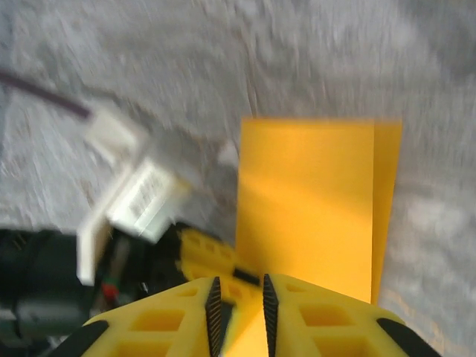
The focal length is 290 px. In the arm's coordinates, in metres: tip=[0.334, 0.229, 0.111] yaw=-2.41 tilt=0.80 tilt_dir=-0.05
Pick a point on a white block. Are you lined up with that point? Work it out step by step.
White block: at (141, 196)
Spot straight below the gripper: (332, 251)
Error right in the image ≈ -0.048 m
Error up in the image ≈ 0.031 m
Image right, in the arm's axes = (cos(yaw), sin(yaw)) = (cos(-2.41), sin(-2.41)) = (-0.744, -0.668)
Image up, in the arm's axes = (-sin(yaw), cos(yaw)) = (0.668, -0.744)
Move = error right * image right + error up * image up = -0.048 * (-0.744, -0.668) + 0.031 * (0.668, -0.744) = (0.056, 0.009) m
New position = tip + move = (0.334, 0.229) + (0.056, 0.009) = (0.390, 0.238) m
Distance to move = sqrt(0.056^2 + 0.009^2) = 0.057 m
Lined up (within 0.02 m)? 0.057 >= 0.02, so no
